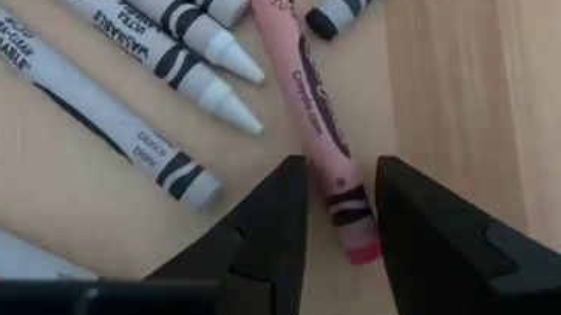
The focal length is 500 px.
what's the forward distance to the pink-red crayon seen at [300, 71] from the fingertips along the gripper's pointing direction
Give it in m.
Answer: Roughly 0.009 m
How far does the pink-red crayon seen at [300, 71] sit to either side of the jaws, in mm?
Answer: Left by 10 mm
